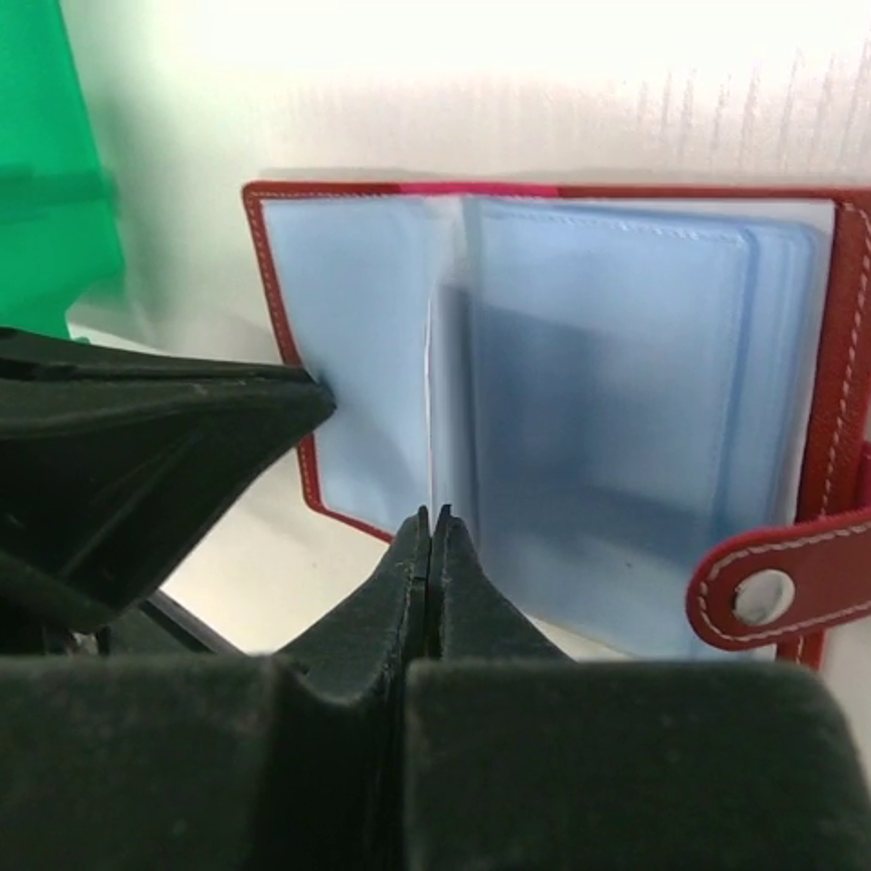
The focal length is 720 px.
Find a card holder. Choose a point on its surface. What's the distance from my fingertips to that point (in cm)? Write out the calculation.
Where the fingertips would meet: at (436, 533), depth ≈ 14.9 cm
Card holder: at (556, 463), depth ≈ 16.0 cm
Ahead = object depth - fingertip depth = 16.0 - 14.9 = 1.1 cm
Right of the fingertips ≈ 2.6 cm
Down from the fingertips ≈ -1.4 cm
Distance = √(ahead² + right² + down²) = √(1.1² + 2.6² + (-1.4)²) = 3.2 cm
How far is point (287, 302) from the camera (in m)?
0.20
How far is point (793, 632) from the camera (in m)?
0.11
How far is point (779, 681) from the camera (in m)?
0.03
